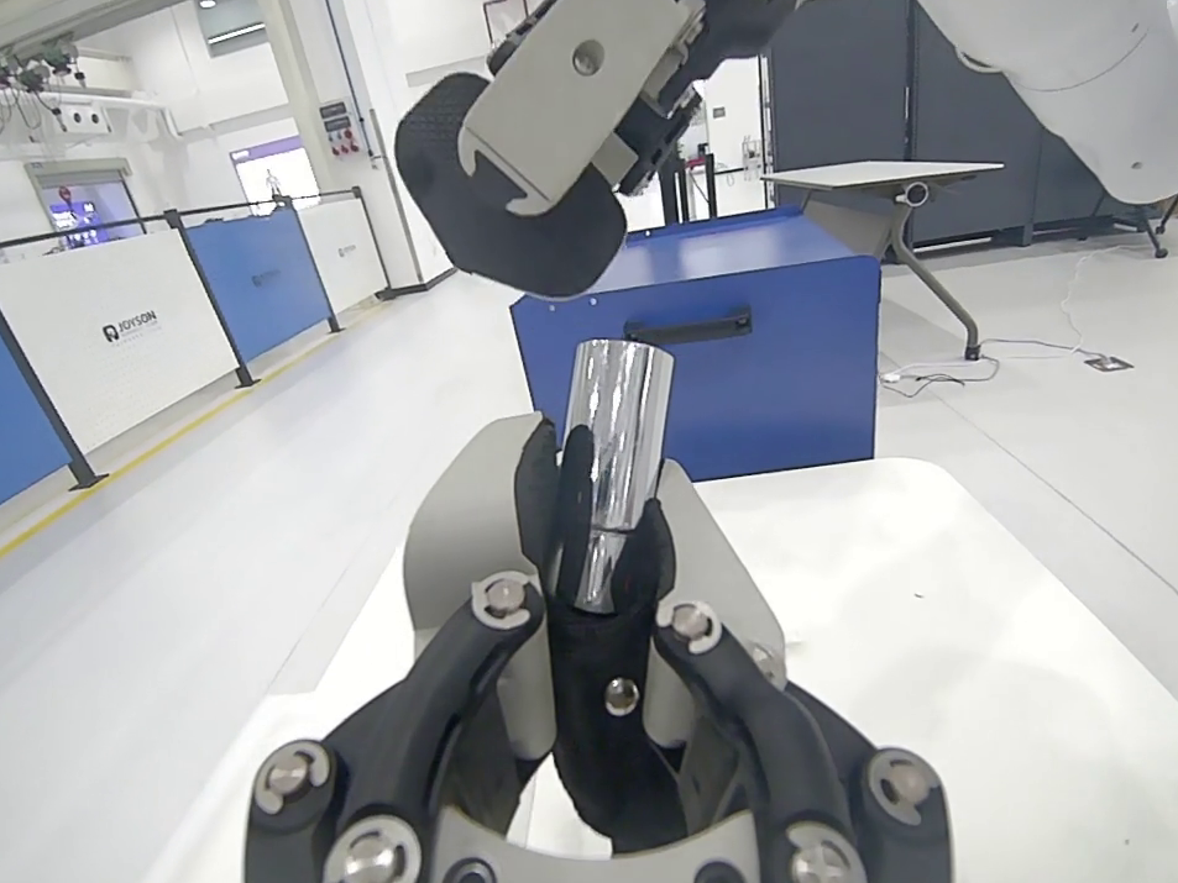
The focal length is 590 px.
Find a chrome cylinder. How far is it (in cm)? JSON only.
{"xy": [618, 397], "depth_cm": 12.0}
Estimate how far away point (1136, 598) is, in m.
1.20
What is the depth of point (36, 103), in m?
4.50
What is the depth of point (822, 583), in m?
0.50
